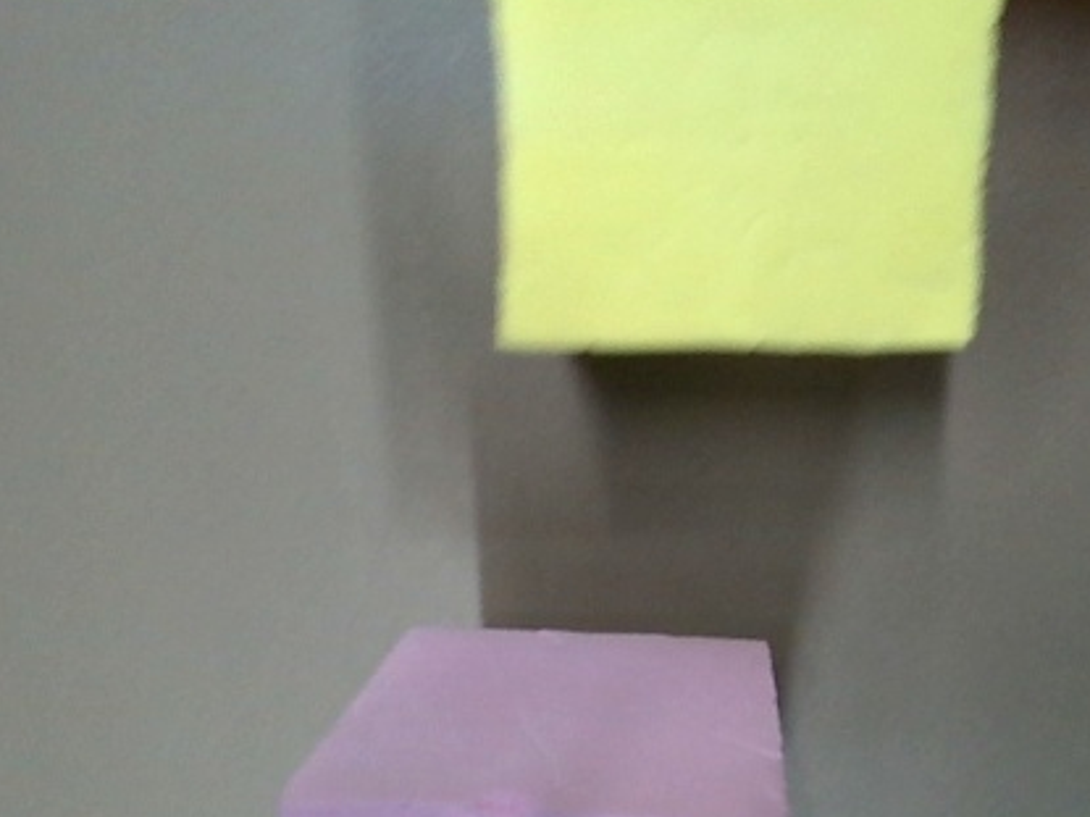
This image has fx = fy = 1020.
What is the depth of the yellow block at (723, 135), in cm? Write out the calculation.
True span: about 6.0 cm
Endpoints: (502, 135), (988, 135)
Span in the image = 988 - 502 = 486 px
Depth = focal length * true span / span in the image = 1020 * 6.0 / 486 = 12.6 cm
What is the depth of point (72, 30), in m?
0.185
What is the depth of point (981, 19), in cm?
12.1
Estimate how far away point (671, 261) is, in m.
0.132
